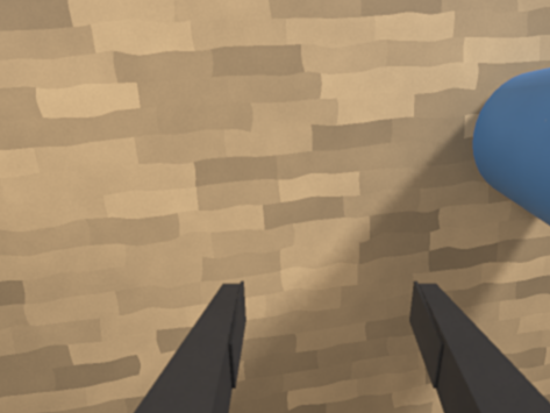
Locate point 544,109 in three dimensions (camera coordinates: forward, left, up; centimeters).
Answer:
(16.3, -10.2, 3.6)

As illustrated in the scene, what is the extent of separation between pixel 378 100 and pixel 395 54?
0.022 meters

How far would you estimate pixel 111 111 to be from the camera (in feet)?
0.616

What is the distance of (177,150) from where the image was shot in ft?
0.644

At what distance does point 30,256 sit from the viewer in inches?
7.89

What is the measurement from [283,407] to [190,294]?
0.084 m

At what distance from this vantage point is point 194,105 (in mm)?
192

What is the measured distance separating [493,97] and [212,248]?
152 mm

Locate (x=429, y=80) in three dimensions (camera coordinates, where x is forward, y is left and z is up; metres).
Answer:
(0.203, -0.073, 0.059)

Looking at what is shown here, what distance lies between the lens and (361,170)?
0.211m

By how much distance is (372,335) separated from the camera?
23.8 centimetres

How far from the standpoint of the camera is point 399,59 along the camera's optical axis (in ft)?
0.651

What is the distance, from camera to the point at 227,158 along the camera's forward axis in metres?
0.200

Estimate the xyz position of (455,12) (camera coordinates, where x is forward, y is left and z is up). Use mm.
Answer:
(196, -82, 89)

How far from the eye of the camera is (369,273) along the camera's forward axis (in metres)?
0.227

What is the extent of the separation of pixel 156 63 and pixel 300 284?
0.403ft
